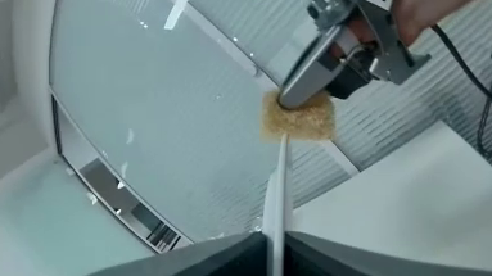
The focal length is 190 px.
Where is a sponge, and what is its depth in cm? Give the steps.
Location: (299, 117)
Edges: (261, 116), (334, 116)
Apparent size = 334 - 261 = 73 px
Actual size ≈ 8.2 cm
Distance = focal length × actual size / apparent size = 190 × 8.2 / 73 = 21.3 cm
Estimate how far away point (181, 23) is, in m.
0.512
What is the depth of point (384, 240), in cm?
31.0
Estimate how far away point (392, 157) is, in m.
0.462
